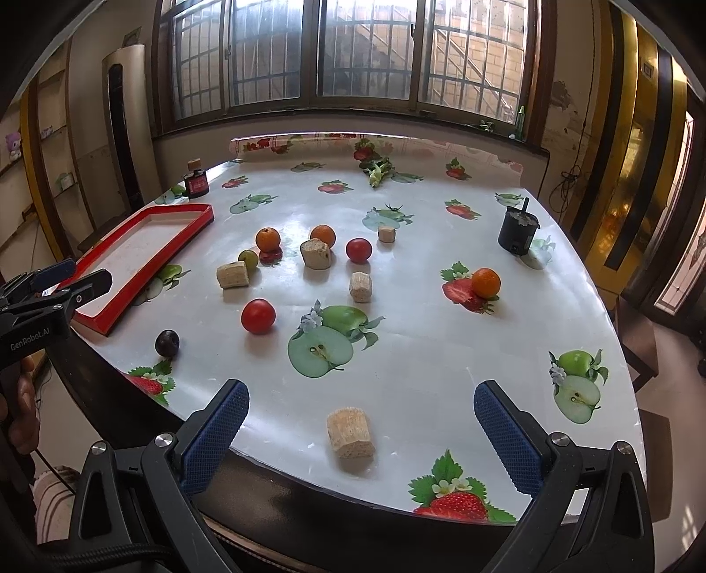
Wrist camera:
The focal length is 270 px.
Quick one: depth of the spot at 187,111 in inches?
58.9 inches

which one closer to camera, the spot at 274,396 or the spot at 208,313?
The spot at 274,396

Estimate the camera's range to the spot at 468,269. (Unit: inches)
13.8 inches

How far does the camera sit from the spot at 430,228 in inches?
16.8 inches

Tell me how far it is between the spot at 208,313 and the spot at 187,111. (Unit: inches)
94.5 inches

